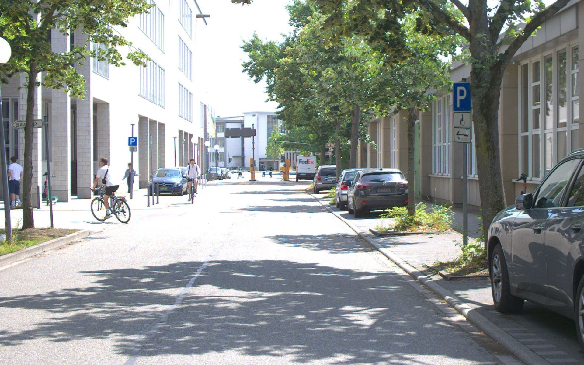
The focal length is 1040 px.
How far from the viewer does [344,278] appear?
574 inches

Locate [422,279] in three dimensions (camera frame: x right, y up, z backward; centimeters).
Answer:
(183, -139, -1445)

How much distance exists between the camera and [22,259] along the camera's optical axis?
58.3 feet

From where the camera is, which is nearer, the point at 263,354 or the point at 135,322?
the point at 263,354

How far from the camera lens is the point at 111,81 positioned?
169ft

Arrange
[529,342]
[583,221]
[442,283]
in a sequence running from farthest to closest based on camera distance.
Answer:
[442,283]
[529,342]
[583,221]

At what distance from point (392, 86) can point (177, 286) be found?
34.9 feet

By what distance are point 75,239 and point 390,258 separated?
7.56 metres

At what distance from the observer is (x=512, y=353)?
8737 mm

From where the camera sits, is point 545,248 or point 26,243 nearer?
point 545,248

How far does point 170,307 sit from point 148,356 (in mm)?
2992

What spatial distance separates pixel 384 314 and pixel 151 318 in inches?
97.1

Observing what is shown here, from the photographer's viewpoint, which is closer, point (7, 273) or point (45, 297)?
point (45, 297)

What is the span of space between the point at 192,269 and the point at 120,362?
7.47m

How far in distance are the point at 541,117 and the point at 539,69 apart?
1.21 metres

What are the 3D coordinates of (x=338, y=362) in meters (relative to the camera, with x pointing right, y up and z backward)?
(0.39, -1.44, -8.25)

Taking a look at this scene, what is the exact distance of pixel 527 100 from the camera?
90.3 feet

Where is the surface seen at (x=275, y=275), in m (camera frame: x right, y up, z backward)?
(-0.21, -1.37, -14.86)

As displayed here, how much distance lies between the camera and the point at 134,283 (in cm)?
1383

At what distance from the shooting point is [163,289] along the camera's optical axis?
13.1 m

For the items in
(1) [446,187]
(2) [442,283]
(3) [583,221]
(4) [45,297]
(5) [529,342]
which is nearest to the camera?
(3) [583,221]

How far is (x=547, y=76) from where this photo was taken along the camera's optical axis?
2764 cm

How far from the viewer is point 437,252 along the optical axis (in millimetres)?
18418
